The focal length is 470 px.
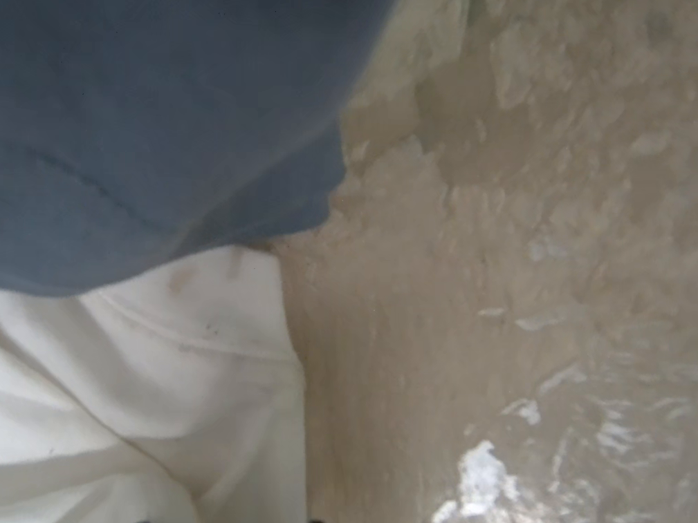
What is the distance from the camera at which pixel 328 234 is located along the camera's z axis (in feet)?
0.390

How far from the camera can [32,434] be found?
0.095 meters

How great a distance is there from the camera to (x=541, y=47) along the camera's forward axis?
0.409ft

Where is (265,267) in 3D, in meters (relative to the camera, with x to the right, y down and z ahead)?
(-0.021, 0.002, 0.113)

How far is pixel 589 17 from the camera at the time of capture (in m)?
0.126

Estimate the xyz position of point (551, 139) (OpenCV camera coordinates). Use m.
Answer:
(0.043, -0.025, 0.124)

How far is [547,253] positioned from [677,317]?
0.095 feet

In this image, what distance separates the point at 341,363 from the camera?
0.384ft

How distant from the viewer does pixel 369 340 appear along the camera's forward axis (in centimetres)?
11.8

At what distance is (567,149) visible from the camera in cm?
12.4

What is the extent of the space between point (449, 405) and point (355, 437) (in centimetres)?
2.3

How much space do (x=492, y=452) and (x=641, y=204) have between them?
0.201 feet

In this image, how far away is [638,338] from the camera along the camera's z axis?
0.122 metres

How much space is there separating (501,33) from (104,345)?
0.117m

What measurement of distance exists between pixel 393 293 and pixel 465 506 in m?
0.050

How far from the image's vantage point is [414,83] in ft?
0.402

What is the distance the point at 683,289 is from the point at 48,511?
152 millimetres

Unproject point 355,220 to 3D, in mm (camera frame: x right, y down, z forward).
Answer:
(0, -9, 119)
